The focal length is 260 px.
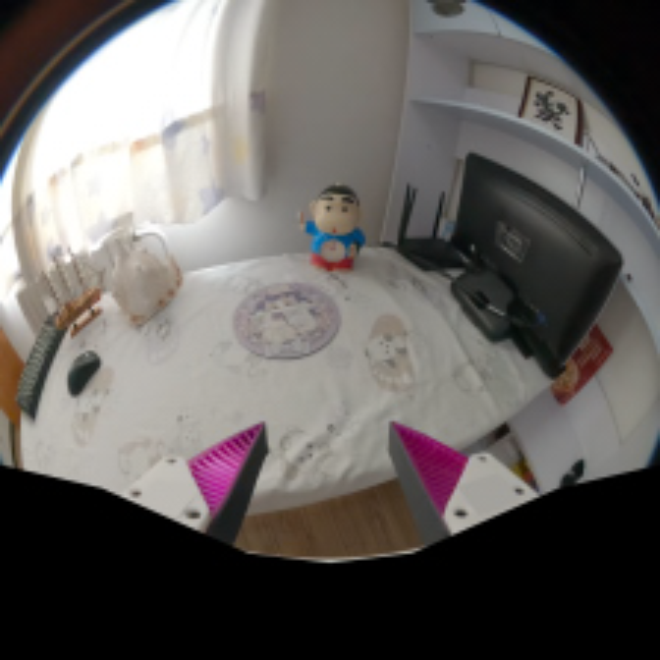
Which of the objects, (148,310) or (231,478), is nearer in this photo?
(231,478)

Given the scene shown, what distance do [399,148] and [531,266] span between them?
60.2cm

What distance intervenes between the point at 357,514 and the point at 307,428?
85.8 cm

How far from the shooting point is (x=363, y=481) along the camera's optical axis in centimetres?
33.6

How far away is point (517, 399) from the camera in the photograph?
435mm

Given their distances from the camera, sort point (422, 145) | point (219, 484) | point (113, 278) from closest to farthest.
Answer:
1. point (219, 484)
2. point (113, 278)
3. point (422, 145)

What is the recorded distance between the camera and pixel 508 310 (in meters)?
0.503

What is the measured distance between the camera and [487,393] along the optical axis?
17.48 inches

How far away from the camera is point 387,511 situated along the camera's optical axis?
3.013 feet

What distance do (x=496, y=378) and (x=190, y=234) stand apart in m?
1.007

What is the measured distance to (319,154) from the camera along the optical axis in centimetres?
70.2

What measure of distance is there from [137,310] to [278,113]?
26.65 inches

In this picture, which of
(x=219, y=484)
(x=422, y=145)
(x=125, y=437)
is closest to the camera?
(x=219, y=484)

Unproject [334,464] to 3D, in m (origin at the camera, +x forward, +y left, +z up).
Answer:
(0.341, -0.006, -0.198)

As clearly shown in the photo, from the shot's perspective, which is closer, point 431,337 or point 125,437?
point 125,437

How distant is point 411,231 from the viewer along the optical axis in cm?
99.1

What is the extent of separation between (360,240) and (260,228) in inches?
16.42

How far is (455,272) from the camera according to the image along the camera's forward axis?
745 millimetres

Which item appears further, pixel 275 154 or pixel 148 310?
pixel 275 154

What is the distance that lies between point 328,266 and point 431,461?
60.0 centimetres

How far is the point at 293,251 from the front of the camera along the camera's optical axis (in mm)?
959

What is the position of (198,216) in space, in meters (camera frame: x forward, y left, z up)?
(0.617, 0.375, 0.321)

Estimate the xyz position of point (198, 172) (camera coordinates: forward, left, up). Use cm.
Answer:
(53.1, 35.5, 42.3)
